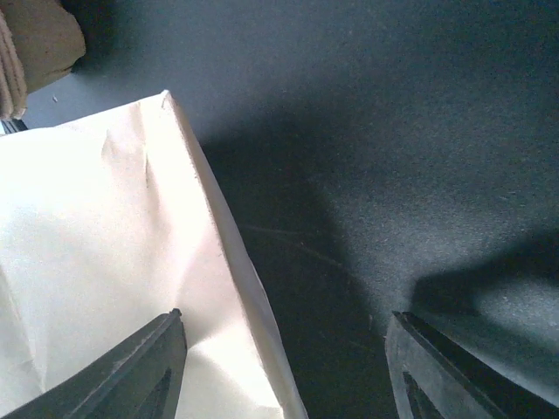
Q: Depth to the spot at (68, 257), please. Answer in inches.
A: About 3.9 inches from the camera.
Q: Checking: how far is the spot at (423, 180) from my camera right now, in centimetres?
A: It's roughly 8.2 centimetres from the lens.
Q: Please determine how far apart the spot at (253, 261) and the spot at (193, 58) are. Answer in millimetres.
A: Just about 86 millimetres.
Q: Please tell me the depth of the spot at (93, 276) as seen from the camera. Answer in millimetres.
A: It's about 99 millimetres away.
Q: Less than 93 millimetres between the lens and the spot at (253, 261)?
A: no
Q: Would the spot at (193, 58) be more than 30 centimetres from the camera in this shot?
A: no
